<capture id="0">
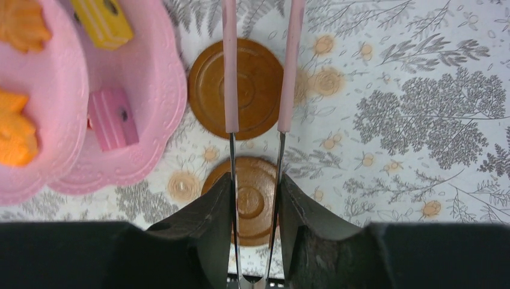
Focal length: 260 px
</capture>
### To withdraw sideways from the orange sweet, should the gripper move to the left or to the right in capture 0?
right

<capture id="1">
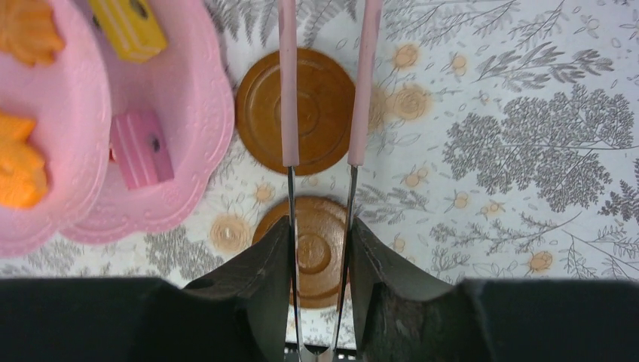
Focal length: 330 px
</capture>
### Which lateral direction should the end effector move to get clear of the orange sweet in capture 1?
right

